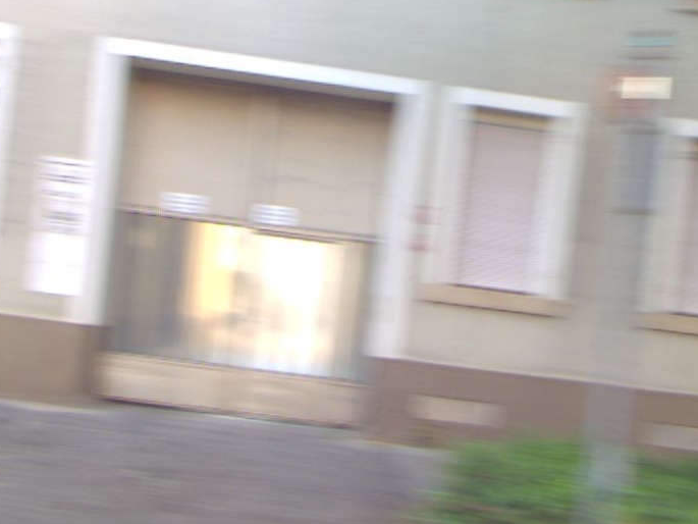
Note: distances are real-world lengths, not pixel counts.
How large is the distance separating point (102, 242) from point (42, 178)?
0.88 metres

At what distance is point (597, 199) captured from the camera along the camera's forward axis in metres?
11.1

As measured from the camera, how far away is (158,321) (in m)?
11.5

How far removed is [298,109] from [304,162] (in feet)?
1.91

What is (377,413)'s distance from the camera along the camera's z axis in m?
10.9

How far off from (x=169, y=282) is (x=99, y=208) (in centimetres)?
114

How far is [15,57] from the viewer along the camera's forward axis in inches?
432

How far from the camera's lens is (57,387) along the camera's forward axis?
35.3 ft

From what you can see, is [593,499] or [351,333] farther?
[351,333]

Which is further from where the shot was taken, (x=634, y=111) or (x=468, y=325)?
(x=468, y=325)

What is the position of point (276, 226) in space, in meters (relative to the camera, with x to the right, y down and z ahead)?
(-0.82, -0.38, 11.62)

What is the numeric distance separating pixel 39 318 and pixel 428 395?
427 cm

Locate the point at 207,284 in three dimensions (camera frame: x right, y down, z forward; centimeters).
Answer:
(-160, 26, 1150)

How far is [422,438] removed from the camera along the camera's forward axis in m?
10.8

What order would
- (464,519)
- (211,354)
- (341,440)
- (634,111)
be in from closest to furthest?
(634,111)
(464,519)
(341,440)
(211,354)

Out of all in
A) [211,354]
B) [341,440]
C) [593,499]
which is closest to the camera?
[593,499]

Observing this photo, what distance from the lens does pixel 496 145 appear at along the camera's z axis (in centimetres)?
1128

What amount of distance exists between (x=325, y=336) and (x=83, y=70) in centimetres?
381

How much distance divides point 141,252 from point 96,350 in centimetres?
117

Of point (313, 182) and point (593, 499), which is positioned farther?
point (313, 182)

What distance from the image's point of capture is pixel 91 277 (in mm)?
10898

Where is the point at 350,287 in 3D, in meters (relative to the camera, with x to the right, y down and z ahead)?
(0.01, 0.30, 11.62)

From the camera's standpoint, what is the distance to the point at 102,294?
37.2ft
